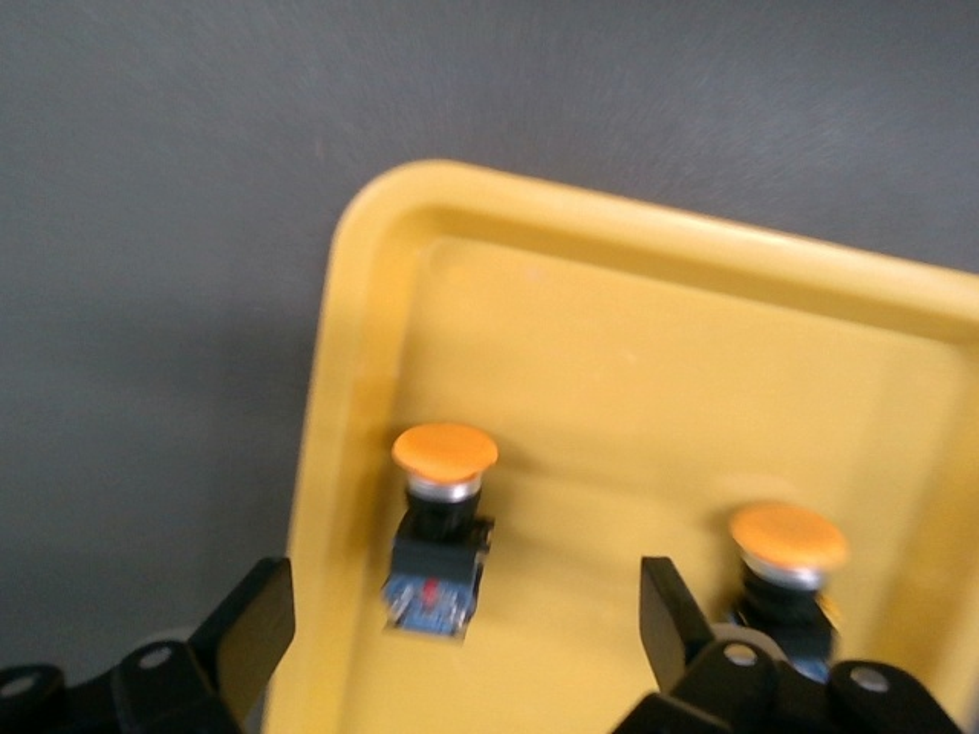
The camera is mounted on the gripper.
Can you estimate how wide the yellow button at 436,451 actually is? Answer: 40mm
